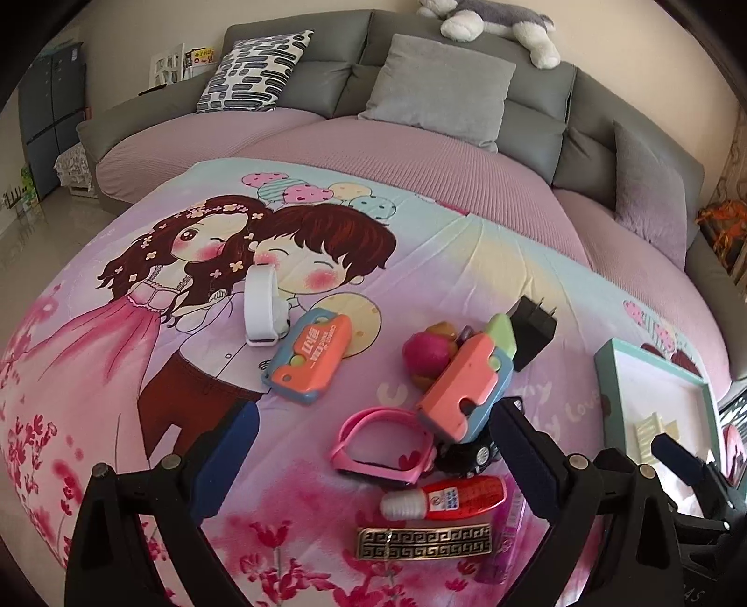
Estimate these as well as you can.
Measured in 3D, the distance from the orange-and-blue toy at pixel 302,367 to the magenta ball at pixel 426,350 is 0.08 m.
